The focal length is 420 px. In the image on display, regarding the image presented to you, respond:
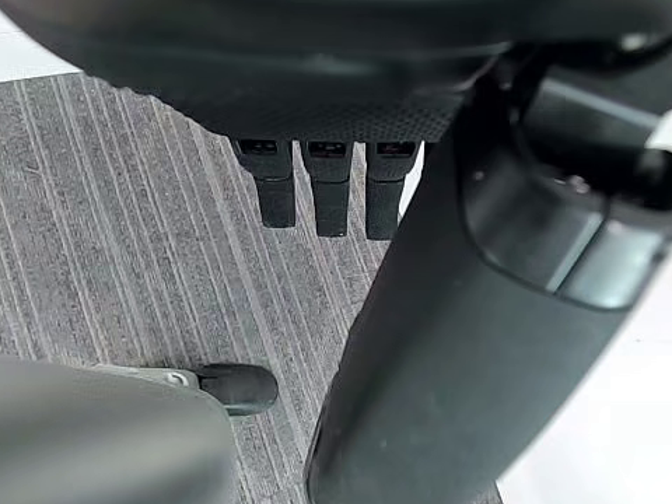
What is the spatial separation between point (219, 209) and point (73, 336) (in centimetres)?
24.9

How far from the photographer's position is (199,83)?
6.2 cm

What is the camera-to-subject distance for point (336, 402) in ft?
0.189

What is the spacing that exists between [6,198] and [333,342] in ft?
1.558

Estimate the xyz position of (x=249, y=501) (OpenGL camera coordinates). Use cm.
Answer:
(-11.4, -33.2, -55.3)

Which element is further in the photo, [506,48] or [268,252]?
[268,252]

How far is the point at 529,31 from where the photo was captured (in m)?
0.043

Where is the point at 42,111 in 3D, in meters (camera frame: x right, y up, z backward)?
(-0.402, 0.193, -0.604)

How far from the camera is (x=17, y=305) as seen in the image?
1.790 ft

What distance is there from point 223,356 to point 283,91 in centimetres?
56.7

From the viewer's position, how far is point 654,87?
43 millimetres

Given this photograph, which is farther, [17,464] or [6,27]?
[6,27]

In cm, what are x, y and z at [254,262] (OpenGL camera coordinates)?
(-12.0, -1.6, -62.4)

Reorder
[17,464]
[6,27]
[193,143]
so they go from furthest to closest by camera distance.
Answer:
[193,143]
[6,27]
[17,464]

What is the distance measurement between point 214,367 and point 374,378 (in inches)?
22.45

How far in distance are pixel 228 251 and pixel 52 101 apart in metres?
0.315

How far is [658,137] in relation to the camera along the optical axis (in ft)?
0.972

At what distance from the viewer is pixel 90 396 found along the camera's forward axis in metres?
0.136

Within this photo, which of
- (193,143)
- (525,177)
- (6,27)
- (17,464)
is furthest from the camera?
(193,143)

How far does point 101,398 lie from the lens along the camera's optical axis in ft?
0.489

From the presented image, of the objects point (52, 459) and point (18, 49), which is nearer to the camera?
point (52, 459)

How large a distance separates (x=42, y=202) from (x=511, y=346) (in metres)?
0.675

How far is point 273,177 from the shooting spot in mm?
143
